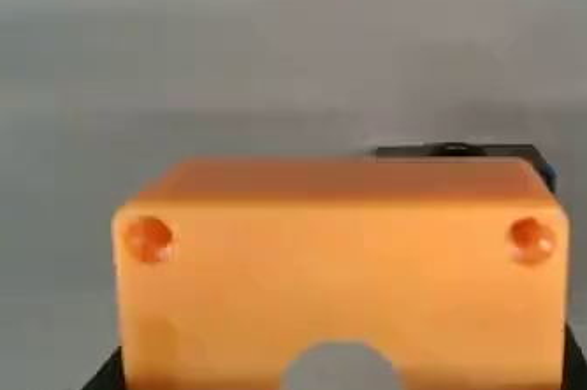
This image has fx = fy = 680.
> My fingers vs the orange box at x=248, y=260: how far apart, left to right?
Left 0.016 metres.
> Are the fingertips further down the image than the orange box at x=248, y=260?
Yes.
